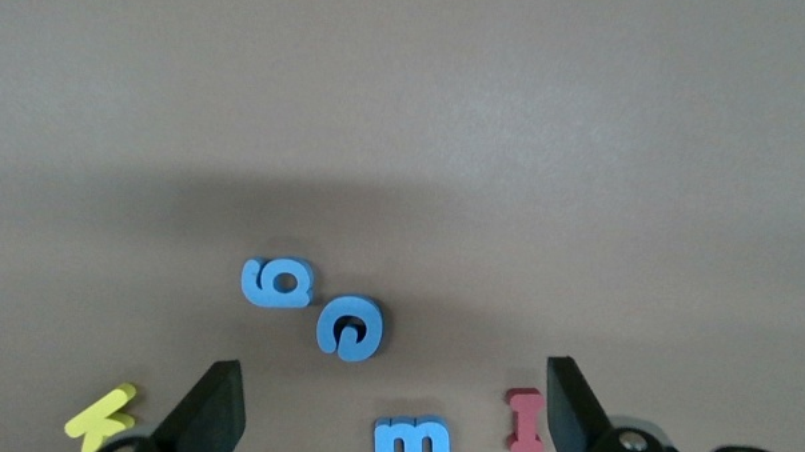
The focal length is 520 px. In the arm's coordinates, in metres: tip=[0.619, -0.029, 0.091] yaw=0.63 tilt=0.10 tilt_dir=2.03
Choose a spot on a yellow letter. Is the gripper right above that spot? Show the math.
Yellow letter: at (100, 419)
Spot straight below the gripper: (403, 297)
Gap right in the picture ~ -0.147 m
Gap up in the picture ~ -0.054 m
Picture right, in the arm's axes = (cos(yaw), sin(yaw)) = (cos(0.63), sin(0.63)) = (0.808, 0.589)
Picture up, in the arm's axes = (-sin(yaw), cos(yaw)) = (-0.589, 0.808)
Move = gap right * picture right + gap up * picture up = -0.147 * (0.808, 0.589) + (-0.054) * (-0.589, 0.808) = (-0.087, -0.130) m
Goal = tip + move = (0.619, -0.029) + (-0.087, -0.130) = (0.532, -0.159) m
Distance to move = sqrt((-0.087)**2 + (-0.130)**2) = 0.156 m
Lined up (within 0.02 m)? 0.156 >= 0.02, so no
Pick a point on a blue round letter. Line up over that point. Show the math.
Blue round letter: at (351, 328)
Spot straight below the gripper: (403, 297)
Gap right in the picture ~ -0.026 m
Gap up in the picture ~ -0.013 m
Picture right, in the arm's axes = (cos(yaw), sin(yaw)) = (cos(0.63), sin(0.63)) = (0.808, 0.589)
Picture up, in the arm's axes = (-sin(yaw), cos(yaw)) = (-0.589, 0.808)
Move = gap right * picture right + gap up * picture up = -0.026 * (0.808, 0.589) + (-0.013) * (-0.589, 0.808) = (-0.013, -0.026) m
Goal = tip + move = (0.619, -0.029) + (-0.013, -0.026) = (0.606, -0.055) m
Distance to move = sqrt((-0.013)**2 + (-0.026)**2) = 0.029 m
Already lined up (within 0.02 m)? 0.029 >= 0.02, so no
